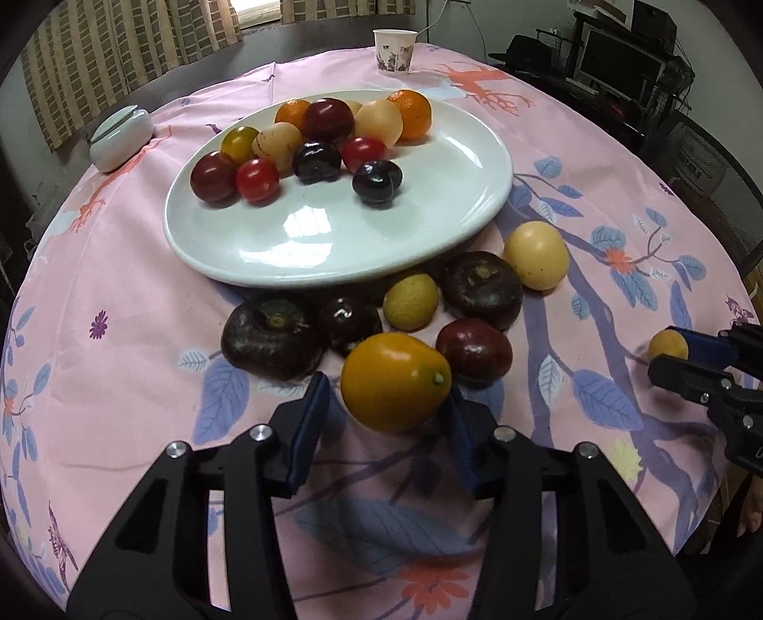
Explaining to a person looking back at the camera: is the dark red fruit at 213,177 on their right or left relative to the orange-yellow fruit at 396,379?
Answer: right
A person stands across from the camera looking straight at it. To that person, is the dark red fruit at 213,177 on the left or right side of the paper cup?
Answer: right
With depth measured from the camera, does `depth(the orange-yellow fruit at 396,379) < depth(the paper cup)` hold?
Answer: yes
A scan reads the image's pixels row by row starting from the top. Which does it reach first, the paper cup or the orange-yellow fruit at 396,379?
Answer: the paper cup
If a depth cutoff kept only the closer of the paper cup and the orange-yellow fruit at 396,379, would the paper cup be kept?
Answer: no
